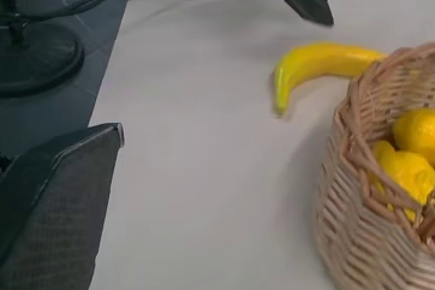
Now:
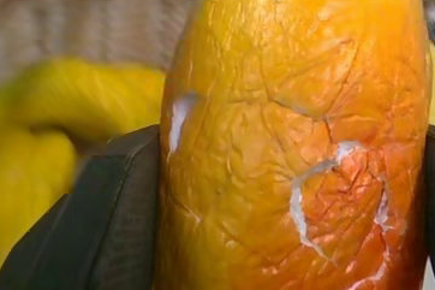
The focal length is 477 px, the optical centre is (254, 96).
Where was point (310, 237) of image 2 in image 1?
out of view
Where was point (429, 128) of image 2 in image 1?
on the gripper
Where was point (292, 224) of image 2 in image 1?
out of view
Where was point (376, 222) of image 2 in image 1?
out of view
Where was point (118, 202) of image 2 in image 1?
on the gripper
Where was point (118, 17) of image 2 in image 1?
out of view
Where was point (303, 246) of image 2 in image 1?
out of view
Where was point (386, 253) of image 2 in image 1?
out of view
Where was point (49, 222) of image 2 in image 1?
on the gripper
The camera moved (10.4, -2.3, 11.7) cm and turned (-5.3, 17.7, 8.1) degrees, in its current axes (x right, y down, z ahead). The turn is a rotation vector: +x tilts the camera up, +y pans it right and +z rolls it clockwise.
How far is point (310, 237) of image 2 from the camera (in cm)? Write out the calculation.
In image 1: out of view, so can't triangulate
Depth by eye ≈ 7.4 cm
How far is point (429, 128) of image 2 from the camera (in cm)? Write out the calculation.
In image 1: it moves with the camera, so can't triangulate
Depth by eye ≈ 9.2 cm
